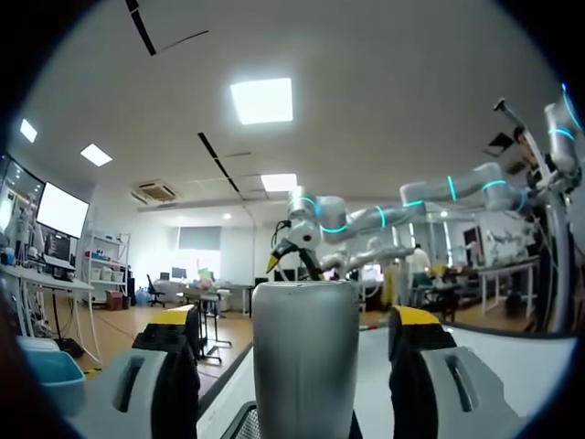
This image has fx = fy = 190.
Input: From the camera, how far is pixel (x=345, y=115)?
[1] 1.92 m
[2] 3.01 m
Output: [1] 1.92 m
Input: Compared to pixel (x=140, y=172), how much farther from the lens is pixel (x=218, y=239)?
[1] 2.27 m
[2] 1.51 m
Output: [1] 2.27 m
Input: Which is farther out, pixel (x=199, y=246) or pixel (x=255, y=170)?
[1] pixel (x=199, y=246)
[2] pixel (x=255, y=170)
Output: [1] pixel (x=199, y=246)
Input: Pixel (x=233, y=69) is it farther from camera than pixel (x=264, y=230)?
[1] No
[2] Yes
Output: [1] No
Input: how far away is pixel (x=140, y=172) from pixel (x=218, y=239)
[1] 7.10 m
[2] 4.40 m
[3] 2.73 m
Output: [3] 2.73 m
